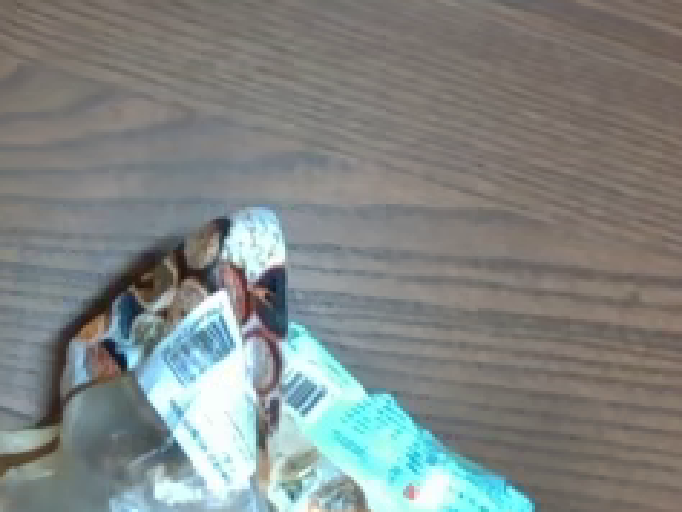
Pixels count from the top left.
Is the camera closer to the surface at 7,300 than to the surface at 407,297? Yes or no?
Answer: Yes
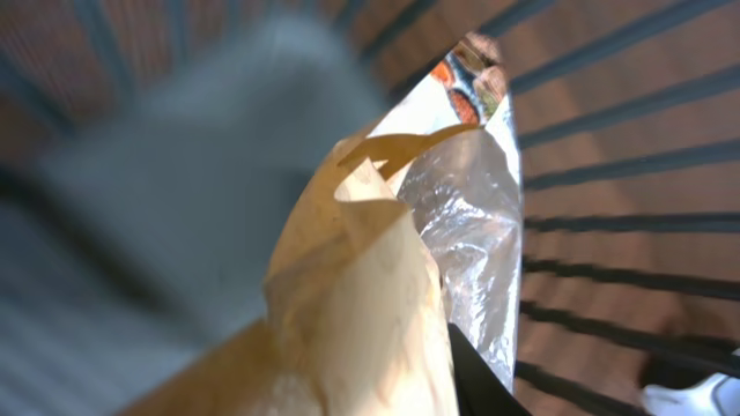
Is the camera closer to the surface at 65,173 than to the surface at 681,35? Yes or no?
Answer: Yes
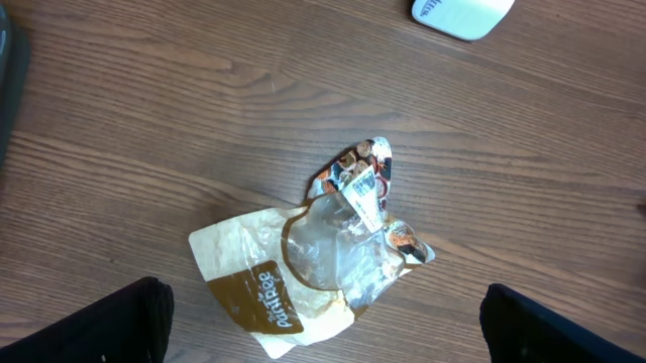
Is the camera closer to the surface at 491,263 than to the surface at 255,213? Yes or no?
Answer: No
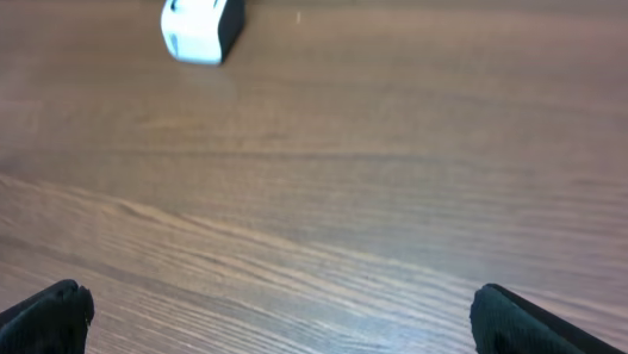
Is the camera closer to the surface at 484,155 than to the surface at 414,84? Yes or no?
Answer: Yes
